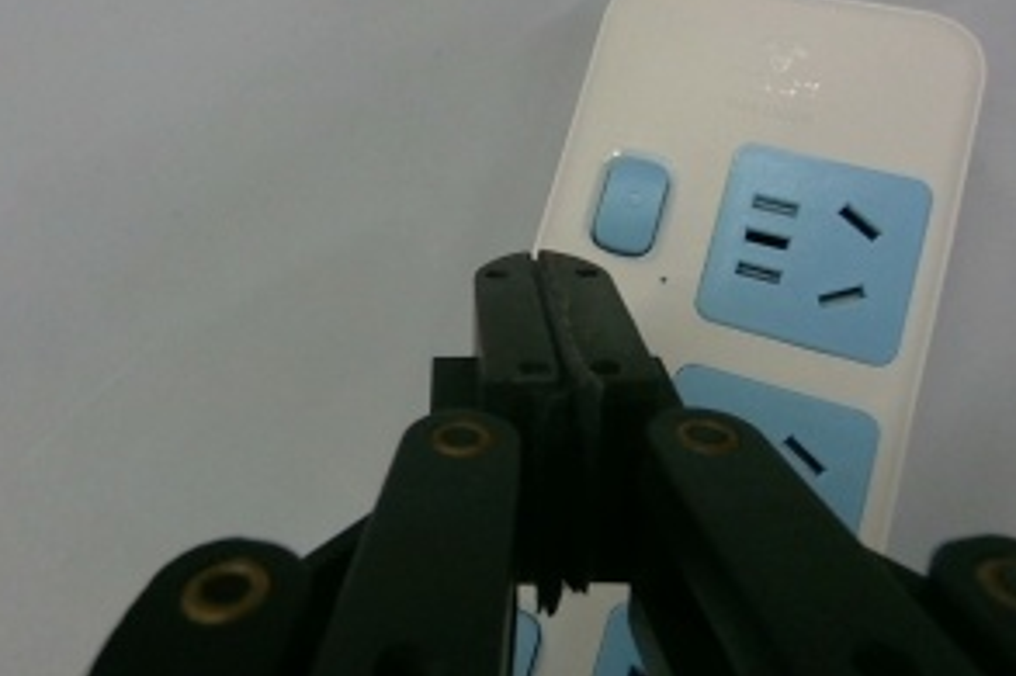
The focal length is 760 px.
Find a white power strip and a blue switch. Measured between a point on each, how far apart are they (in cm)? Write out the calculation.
White power strip: pixel (768, 150), depth ≈ 13.7 cm
Blue switch: pixel (636, 185), depth ≈ 14.0 cm
Difference in the image plane ≈ 2.4 cm
Depth difference = 14.0 - 13.7 = 0.3 cm
Straight-line distance = sqrt(difference in the image plane^2 + depth difference^2) = sqrt(2.4^2 + 0.3^2) = 2.4 cm
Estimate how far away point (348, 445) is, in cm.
17.2
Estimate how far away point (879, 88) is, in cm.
13.6
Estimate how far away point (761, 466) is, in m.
0.07
